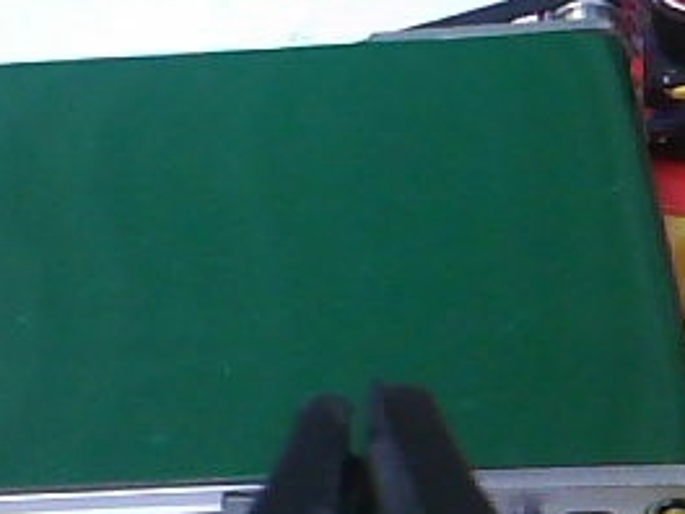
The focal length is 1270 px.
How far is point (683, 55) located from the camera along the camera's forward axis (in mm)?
402

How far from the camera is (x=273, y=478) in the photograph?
97mm

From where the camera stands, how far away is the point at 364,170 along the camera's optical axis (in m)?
0.353

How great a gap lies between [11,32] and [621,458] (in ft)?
1.098

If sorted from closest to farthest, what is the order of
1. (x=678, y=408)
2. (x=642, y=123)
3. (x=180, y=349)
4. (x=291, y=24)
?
1. (x=678, y=408)
2. (x=180, y=349)
3. (x=642, y=123)
4. (x=291, y=24)

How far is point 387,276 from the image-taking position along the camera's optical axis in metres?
0.329

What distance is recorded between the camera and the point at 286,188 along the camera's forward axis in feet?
1.153

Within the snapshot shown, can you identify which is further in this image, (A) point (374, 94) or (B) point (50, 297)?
(A) point (374, 94)

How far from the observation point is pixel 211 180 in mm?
355

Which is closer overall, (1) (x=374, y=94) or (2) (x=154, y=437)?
(2) (x=154, y=437)

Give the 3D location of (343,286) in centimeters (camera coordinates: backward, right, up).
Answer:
(-32.7, 0.0, -0.8)

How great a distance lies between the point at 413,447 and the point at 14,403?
0.229 m

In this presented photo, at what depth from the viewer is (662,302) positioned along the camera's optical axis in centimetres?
31.6

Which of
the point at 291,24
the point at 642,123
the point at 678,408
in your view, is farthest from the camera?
the point at 291,24

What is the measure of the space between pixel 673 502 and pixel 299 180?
0.130 meters

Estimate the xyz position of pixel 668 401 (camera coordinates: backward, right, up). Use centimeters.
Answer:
(-29.6, 7.4, -3.3)

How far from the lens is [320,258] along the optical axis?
334mm

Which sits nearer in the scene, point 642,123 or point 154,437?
point 154,437

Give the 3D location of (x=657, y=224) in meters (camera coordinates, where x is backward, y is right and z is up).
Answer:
(-0.333, 0.082, 0.009)

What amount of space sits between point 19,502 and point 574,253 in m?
0.147

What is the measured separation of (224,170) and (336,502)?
0.886ft

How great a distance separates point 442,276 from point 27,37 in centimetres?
26.3

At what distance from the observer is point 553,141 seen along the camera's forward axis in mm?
352
